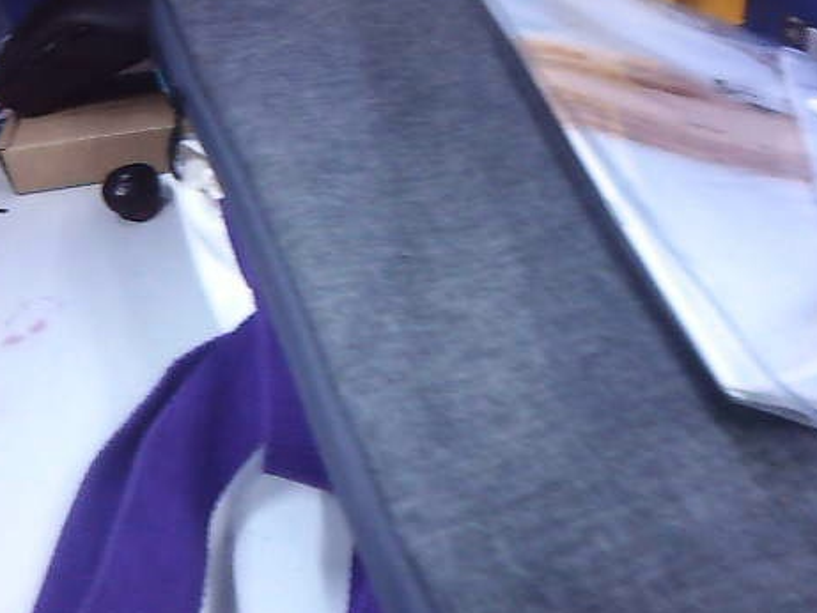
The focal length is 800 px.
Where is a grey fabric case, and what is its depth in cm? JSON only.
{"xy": [660, 597], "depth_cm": 14.3}
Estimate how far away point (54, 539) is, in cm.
26.5
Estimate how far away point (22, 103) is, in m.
0.46
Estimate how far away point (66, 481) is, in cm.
28.5
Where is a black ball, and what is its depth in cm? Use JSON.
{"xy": [132, 193], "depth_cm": 41.1}
